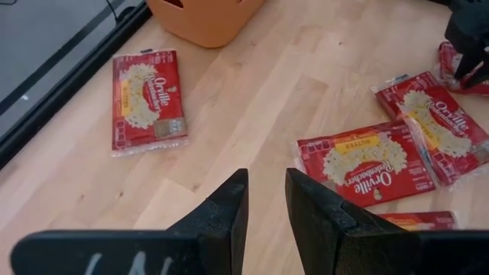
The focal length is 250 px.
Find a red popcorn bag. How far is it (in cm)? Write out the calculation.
Pixel: (148, 121)
Edge pixels: (113, 106), (181, 97)
Span in pixels = √((181 − 113)² + (106 − 97)²) = 69 px
Actual span ≈ 9.9 cm
Distance from the camera = focal length × actual span ÷ span in pixels = 250 × 9.9 ÷ 69 = 35.9 cm
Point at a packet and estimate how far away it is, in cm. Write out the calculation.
Pixel: (416, 100)
Edge pixels: (405, 80), (472, 169)
Span in pixels = √((472 − 405)² + (169 − 80)²) = 111 px
Actual span ≈ 15.5 cm
Distance from the camera = focal length × actual span ÷ span in pixels = 250 × 15.5 ÷ 111 = 34.9 cm
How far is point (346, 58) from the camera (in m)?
0.420
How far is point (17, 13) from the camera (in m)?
1.622
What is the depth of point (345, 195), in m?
0.312
